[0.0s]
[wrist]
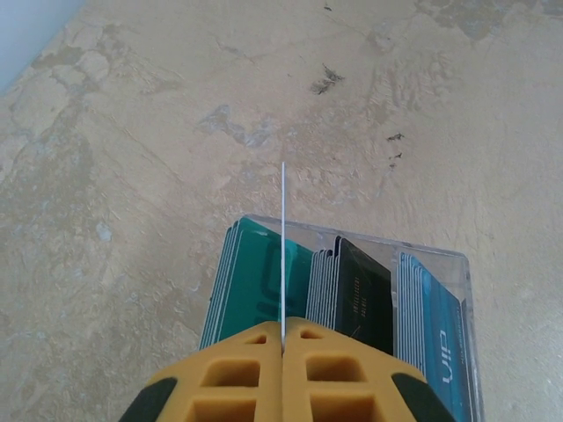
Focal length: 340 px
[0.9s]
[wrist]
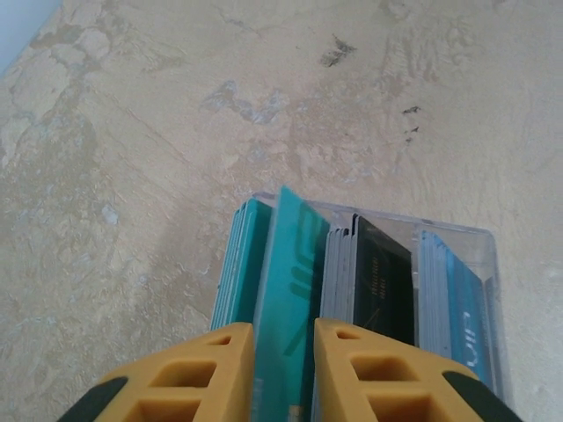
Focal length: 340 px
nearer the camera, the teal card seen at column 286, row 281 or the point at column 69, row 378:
teal card seen at column 286, row 281
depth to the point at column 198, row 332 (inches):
7.1
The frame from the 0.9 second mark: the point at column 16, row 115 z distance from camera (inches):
10.4
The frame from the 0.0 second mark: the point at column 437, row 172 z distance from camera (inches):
8.9
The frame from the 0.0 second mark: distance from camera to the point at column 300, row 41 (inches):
11.9
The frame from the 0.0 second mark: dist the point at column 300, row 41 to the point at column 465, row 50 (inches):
5.5
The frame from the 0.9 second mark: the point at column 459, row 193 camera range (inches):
7.9
